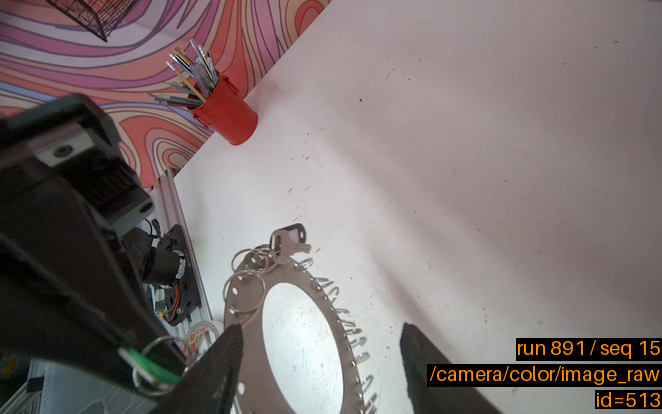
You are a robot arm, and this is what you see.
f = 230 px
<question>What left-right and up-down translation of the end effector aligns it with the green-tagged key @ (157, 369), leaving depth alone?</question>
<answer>Left by 6.2 centimeters and down by 0.3 centimeters</answer>
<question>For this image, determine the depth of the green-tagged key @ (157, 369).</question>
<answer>Approximately 8.8 centimeters</answer>
